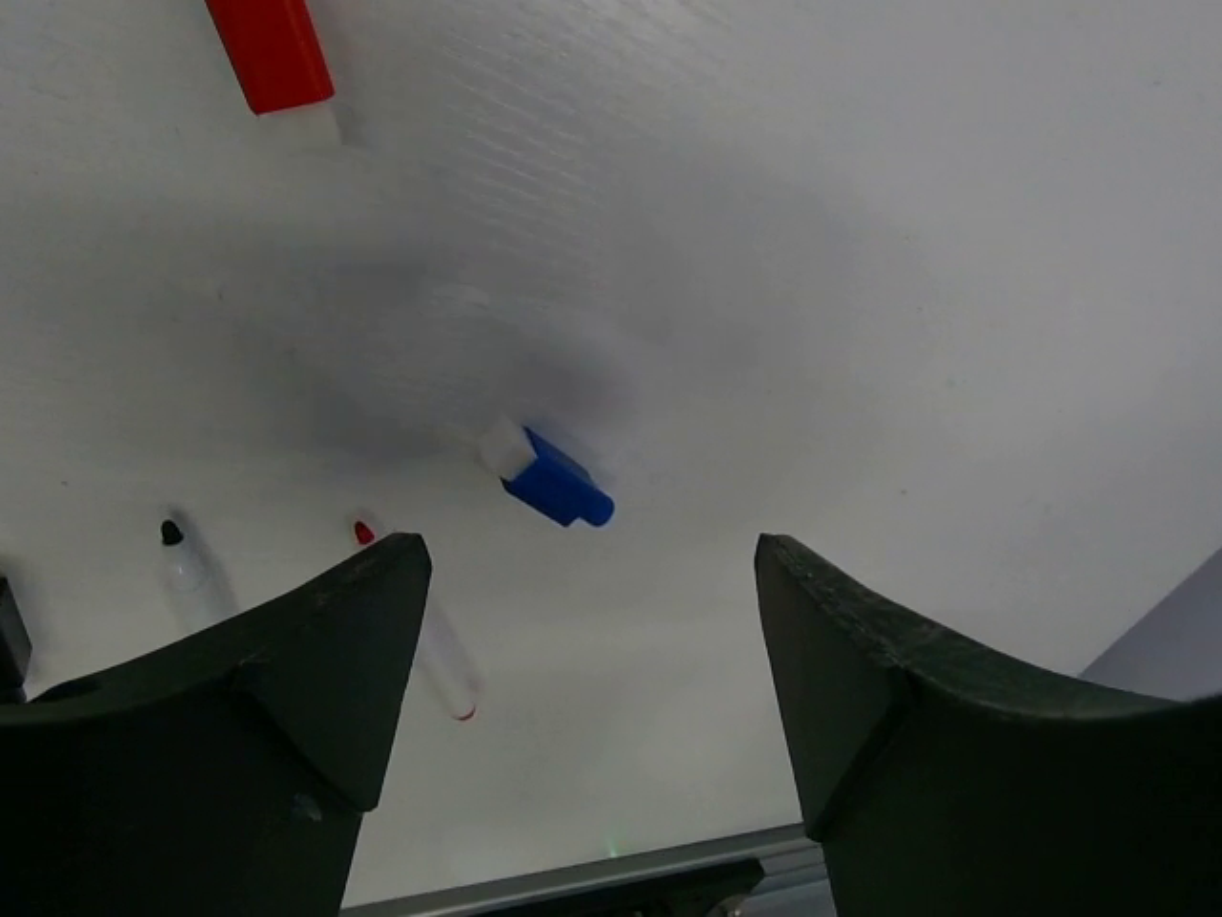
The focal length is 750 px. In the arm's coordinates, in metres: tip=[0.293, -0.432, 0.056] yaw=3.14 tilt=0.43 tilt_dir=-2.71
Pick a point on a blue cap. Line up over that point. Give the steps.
Blue cap: at (558, 478)
Going straight down, the gripper lands at: (541, 463)
Error right in the image ≈ 0.003 m
Error up in the image ≈ -0.005 m
Image right, in the arm's axes = (cos(yaw), sin(yaw)) = (cos(3.14), sin(3.14)) = (-1.000, 0.002)
Image up, in the arm's axes = (-sin(yaw), cos(yaw)) = (-0.002, -1.000)
Move = error right × image right + error up × image up = 0.003 × (-1.000, 0.002) + (-0.005) × (-0.002, -1.000) = (-0.003, 0.005) m
Goal = tip + move = (0.293, -0.432) + (-0.003, 0.005) = (0.290, -0.427) m
Length of the move = √((-0.003)² + 0.005²) = 0.006 m
Lined up before moving (within 0.02 m)? 0.006 < 0.02, so yes
